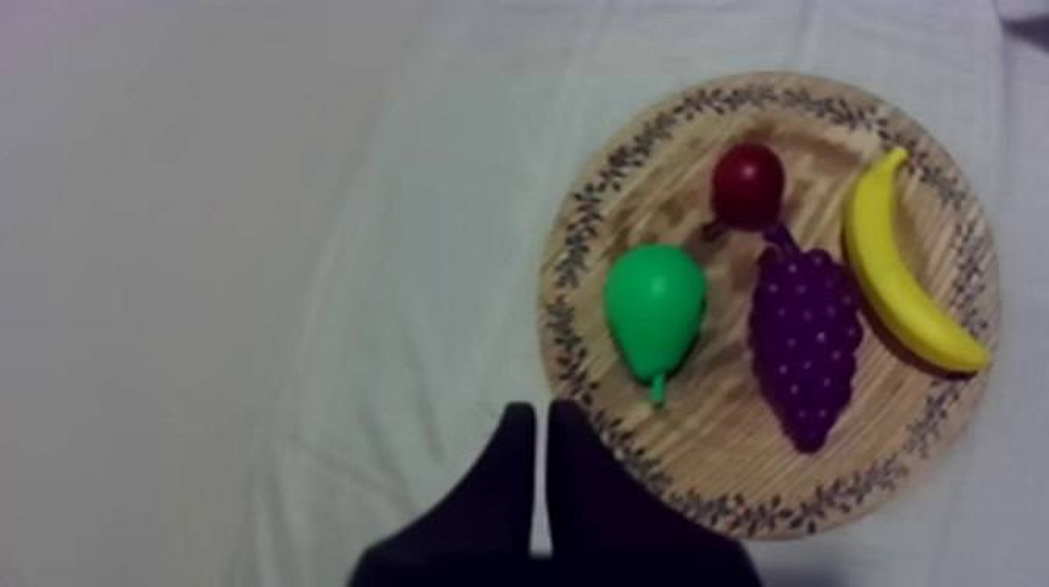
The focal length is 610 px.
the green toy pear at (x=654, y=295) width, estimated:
6.2 cm
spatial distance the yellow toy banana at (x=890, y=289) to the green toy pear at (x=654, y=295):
14.7 cm
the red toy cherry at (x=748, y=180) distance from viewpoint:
36.4 cm
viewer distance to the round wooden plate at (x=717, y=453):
36.9 cm
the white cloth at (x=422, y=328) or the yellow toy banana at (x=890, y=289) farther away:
The white cloth
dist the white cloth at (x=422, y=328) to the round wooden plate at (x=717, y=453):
26.1 cm
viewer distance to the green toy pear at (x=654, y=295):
36.0 cm
